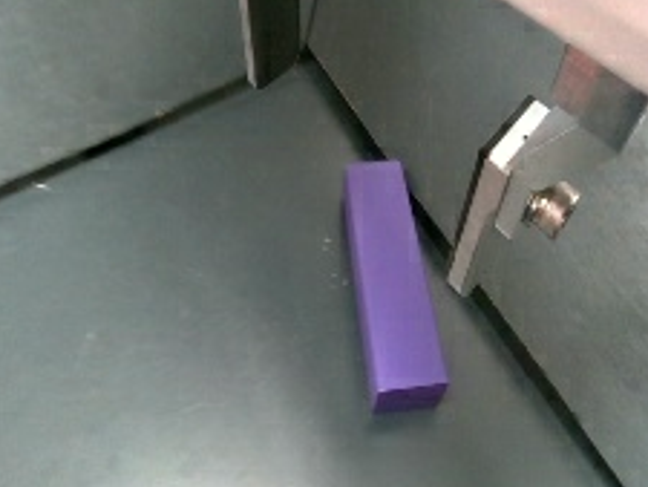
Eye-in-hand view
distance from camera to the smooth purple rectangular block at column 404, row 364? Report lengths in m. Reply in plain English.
The depth of the smooth purple rectangular block at column 404, row 364 is 0.197 m.

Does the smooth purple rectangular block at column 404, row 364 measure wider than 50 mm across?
No

